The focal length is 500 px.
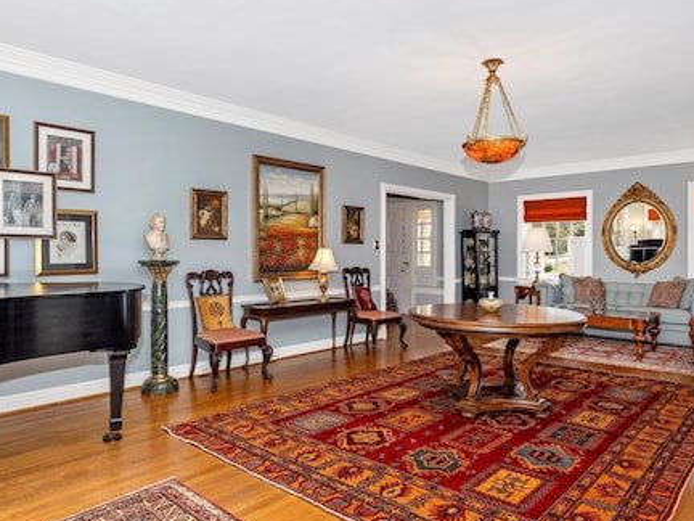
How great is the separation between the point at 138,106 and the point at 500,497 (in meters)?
4.27

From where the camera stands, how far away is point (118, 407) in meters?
3.26

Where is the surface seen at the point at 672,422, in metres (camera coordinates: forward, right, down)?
(3.55, 2.32, 1.15)

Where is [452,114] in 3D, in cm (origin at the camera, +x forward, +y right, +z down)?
(548, 116, -160)

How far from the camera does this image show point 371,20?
3252 millimetres

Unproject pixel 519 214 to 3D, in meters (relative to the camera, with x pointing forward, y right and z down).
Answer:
(8.96, 3.10, -0.82)

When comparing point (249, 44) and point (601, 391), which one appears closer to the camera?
point (249, 44)

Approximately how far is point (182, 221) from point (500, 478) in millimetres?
3644

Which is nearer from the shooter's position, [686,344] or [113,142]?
[113,142]

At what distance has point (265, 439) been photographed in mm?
3217

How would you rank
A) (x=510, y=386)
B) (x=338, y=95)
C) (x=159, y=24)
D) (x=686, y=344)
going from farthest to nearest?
1. (x=686, y=344)
2. (x=338, y=95)
3. (x=510, y=386)
4. (x=159, y=24)

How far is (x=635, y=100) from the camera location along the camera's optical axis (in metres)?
4.93

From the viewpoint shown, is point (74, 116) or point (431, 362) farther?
point (431, 362)

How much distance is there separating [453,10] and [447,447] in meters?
2.73

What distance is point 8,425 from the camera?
3.54 metres

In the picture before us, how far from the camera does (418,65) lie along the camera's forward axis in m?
4.04

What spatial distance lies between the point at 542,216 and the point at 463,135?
3.11m

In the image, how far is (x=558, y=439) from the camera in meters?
3.23

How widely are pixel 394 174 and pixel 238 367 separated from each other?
3.61 m

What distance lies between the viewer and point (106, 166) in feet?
14.3

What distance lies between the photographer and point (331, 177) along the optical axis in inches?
251

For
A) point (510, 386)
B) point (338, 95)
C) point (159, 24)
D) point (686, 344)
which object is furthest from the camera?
point (686, 344)

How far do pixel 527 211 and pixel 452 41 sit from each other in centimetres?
591
